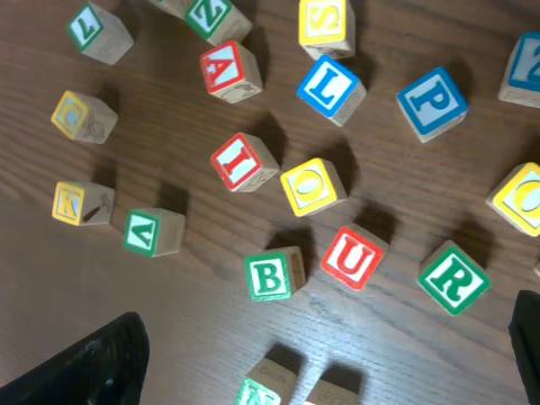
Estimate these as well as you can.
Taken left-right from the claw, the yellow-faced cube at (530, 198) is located one hundred twelve millimetres to the right.
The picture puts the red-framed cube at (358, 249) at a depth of two hundred twenty millimetres.
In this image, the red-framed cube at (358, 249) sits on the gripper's right.
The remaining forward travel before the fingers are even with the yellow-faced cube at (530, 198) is one hundred five millimetres.
